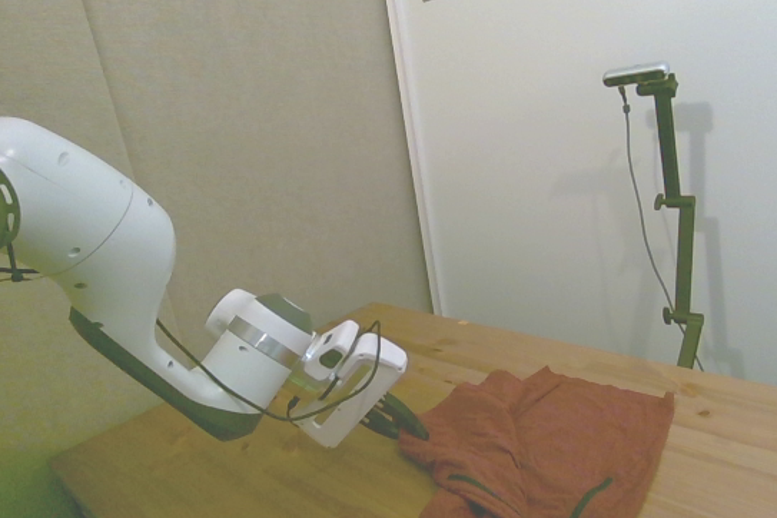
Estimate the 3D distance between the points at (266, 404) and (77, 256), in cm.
28.8
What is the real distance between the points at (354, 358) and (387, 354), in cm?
4.4
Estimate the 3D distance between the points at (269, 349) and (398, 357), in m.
0.183
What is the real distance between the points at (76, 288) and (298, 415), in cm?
39.9
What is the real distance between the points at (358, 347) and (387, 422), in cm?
14.6
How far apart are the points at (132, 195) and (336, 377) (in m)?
0.379
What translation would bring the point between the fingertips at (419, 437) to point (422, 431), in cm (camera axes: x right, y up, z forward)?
0.5, 1.3, -1.4
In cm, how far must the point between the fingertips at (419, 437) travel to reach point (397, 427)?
3.8
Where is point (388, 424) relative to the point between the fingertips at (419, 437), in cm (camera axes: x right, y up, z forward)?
-4.6, 2.3, -1.1
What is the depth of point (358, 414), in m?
0.807
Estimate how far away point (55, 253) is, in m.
0.463
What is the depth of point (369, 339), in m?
0.774
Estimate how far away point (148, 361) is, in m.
0.563
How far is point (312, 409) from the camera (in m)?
0.811
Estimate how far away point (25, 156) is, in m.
0.432
